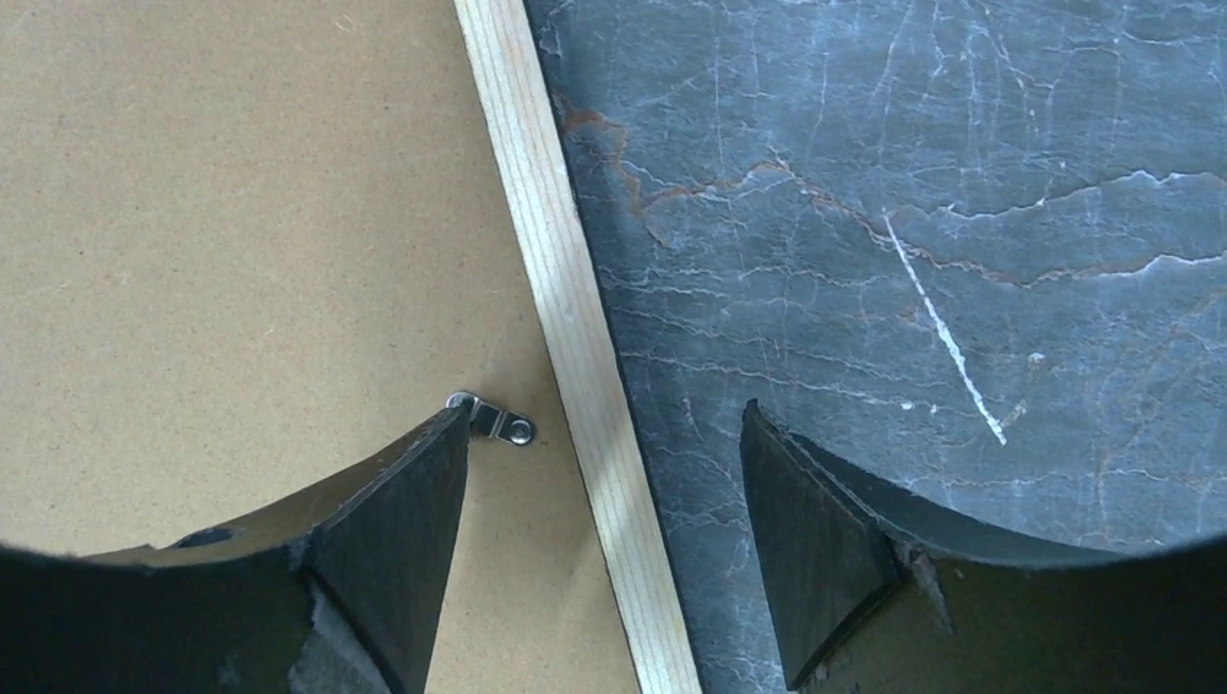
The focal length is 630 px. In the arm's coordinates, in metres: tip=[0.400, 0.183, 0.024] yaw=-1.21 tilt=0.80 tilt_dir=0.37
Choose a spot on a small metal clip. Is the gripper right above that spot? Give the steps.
Small metal clip: pixel (499, 425)
Where the gripper would land: (603, 415)
Gap right in the picture ≈ -0.027 m
Gap up in the picture ≈ -0.004 m
Picture right, in the arm's axes = (cos(yaw), sin(yaw)) = (cos(-1.21), sin(-1.21)) = (0.353, -0.936)
Picture up, in the arm's axes = (-sin(yaw), cos(yaw)) = (0.936, 0.353)
Move = gap right × picture right + gap up × picture up = -0.027 × (0.353, -0.936) + (-0.004) × (0.936, 0.353) = (-0.013, 0.024) m
New position = tip + move = (0.400, 0.183) + (-0.013, 0.024) = (0.387, 0.207) m
Distance to move = √((-0.013)² + 0.024²) = 0.027 m
Lined up (within 0.02 m)? 0.027 ≥ 0.02, so no
